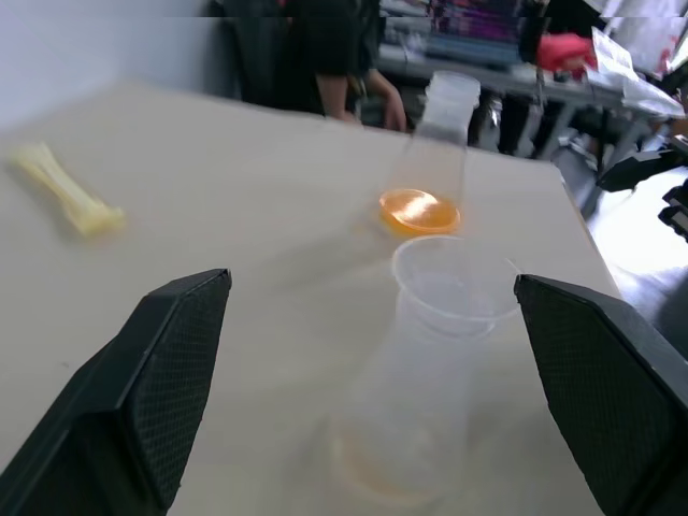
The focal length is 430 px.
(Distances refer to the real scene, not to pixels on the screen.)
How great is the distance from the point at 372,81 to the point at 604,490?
3.307 feet

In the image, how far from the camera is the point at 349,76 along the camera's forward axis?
933mm

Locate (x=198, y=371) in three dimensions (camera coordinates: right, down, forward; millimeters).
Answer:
(-27, 21, 80)

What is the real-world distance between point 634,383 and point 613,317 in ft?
0.040

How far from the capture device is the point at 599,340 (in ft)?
0.233

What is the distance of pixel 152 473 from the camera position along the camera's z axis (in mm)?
62

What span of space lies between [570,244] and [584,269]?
0.159 feet

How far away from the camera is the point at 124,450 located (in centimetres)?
5.9

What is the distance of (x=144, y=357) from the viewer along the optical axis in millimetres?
62

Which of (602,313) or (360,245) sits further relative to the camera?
(360,245)

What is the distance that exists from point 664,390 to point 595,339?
14mm

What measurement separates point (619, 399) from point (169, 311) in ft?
0.242

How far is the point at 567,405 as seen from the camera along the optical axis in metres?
0.079

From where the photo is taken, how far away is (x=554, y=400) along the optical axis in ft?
0.276

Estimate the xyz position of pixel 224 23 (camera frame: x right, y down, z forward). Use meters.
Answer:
(-0.292, -0.577, 1.021)

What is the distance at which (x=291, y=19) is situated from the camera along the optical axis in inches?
36.75

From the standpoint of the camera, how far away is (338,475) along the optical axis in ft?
0.839

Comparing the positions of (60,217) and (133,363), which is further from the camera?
(60,217)

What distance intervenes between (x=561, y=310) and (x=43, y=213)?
48.3 centimetres

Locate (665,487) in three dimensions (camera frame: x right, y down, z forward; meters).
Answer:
(0.046, 0.033, 0.060)
